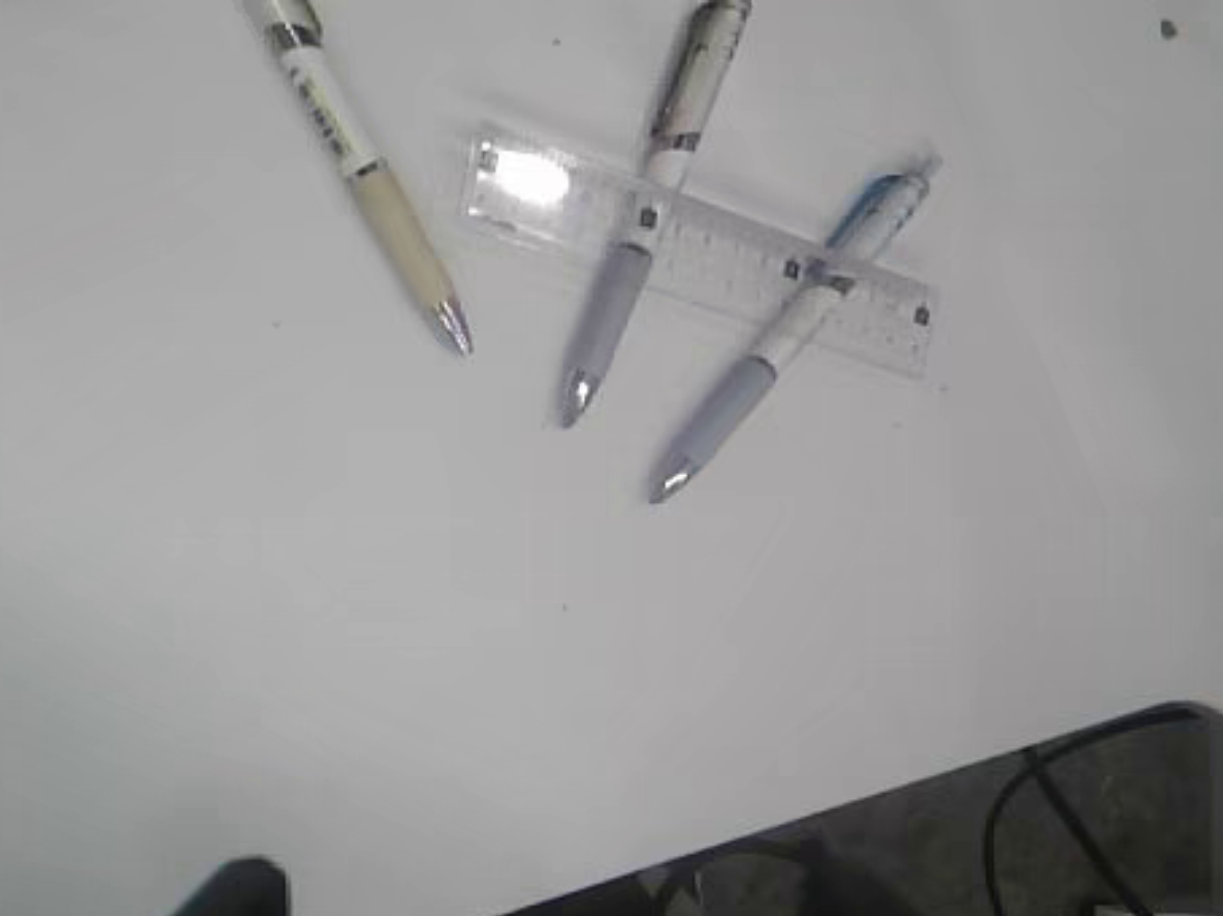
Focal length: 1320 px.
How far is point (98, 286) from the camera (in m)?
0.334
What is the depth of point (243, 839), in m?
0.356
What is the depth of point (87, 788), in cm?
33.9
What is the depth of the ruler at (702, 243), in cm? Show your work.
Actual span ~ 3.1 cm
Edge pixels: (683, 300), (716, 206)
Apparent span = sqrt((716 - 683)**2 + (300 - 206)**2) = 100 px
Depth = focal length * actual span / apparent span = 1320 * 3.1 / 100 = 40.9 cm
